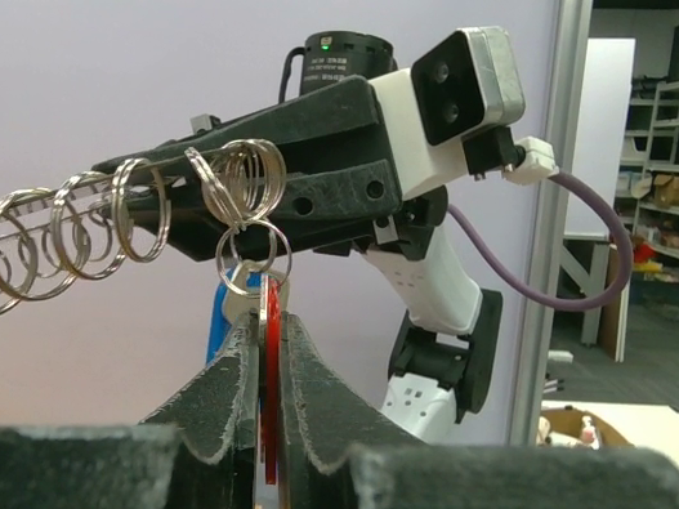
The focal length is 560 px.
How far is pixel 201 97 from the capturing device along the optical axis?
26.35 inches

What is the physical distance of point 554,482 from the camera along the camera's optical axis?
34 millimetres

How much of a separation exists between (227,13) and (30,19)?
24.4 cm

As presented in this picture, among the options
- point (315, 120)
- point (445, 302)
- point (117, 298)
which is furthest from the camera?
point (117, 298)

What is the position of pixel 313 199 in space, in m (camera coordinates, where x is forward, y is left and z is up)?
(0.239, 0.012, 0.024)

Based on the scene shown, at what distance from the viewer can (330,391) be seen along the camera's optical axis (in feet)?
0.303

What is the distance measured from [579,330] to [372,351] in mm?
3877

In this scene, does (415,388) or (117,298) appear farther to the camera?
(117,298)

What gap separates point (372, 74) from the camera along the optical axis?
34.3 cm

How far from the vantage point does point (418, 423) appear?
522 millimetres

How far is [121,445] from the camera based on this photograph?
3.2 cm

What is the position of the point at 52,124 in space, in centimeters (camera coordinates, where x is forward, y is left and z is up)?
(66.6, 36.3, 16.5)

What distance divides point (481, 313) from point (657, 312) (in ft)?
16.437

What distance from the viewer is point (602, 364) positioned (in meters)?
3.640

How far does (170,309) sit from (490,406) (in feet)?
1.431

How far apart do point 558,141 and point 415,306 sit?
29.0 cm

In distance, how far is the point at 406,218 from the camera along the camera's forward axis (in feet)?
1.255

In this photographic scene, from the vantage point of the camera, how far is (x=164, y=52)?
65.8 centimetres

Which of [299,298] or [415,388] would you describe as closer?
[415,388]

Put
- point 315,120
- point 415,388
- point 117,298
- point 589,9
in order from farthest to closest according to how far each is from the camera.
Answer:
point 117,298, point 589,9, point 415,388, point 315,120

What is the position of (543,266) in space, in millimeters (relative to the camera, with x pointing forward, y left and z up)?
(703, -243, -14)

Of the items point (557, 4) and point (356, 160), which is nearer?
point (356, 160)

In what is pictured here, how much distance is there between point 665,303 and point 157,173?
5.571 metres
